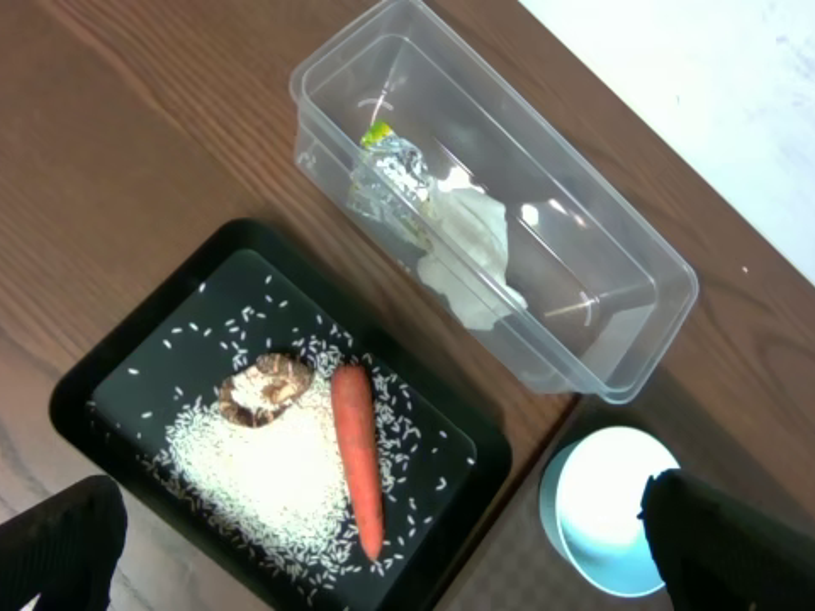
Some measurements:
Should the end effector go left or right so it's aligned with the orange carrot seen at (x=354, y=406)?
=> Left.
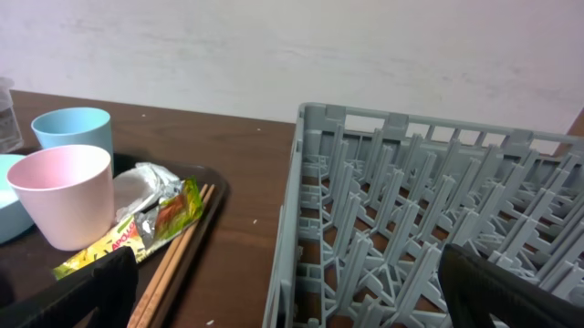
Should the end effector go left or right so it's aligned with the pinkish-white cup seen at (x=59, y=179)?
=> Left.
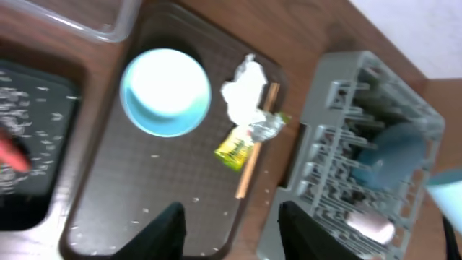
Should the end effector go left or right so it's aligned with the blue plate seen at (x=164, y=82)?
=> Left.
